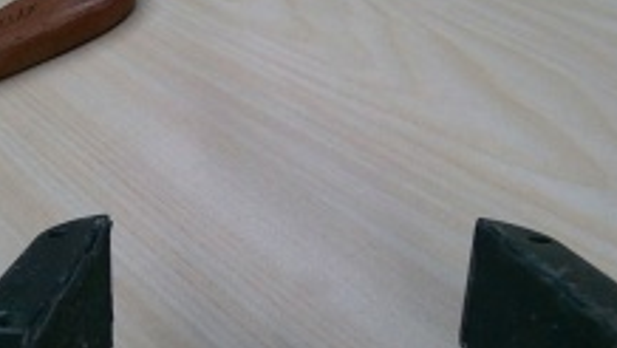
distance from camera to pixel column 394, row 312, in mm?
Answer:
Somewhere near 148 mm.
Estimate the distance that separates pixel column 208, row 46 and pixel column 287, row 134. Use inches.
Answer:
Roughly 1.8 in in a straight line.
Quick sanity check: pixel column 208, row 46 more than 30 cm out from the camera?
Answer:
No.
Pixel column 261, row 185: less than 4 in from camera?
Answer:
No.
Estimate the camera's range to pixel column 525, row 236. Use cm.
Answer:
The camera is 9.3 cm from pixel column 525, row 236.
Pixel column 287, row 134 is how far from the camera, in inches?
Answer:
The camera is 7.0 in from pixel column 287, row 134.
